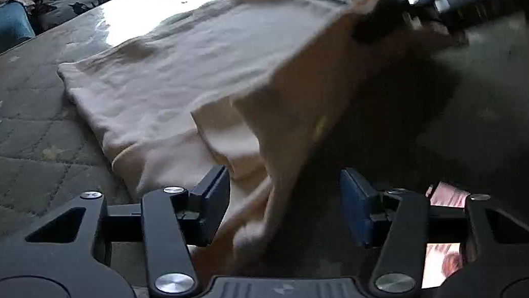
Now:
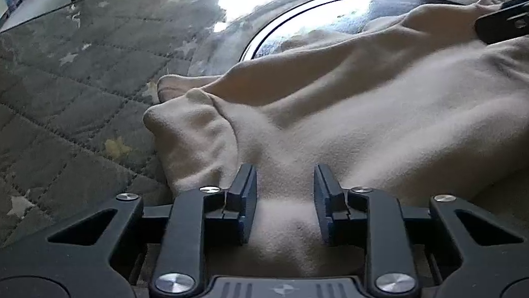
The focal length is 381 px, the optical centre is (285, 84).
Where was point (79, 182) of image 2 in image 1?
[30, 181]
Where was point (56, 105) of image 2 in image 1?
out of view
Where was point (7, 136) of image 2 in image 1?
out of view
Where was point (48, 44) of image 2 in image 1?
out of view
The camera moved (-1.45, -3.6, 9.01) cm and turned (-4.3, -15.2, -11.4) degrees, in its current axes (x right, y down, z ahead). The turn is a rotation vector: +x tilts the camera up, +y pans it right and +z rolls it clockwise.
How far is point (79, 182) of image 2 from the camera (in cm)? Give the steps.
Match in image 1: (30, 181)
Lens distortion: too large to triangulate
Depth ≈ 19.5 cm
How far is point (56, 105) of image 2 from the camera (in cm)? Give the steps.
Match in image 1: out of view, so can't triangulate
Depth ≈ 26.3 cm
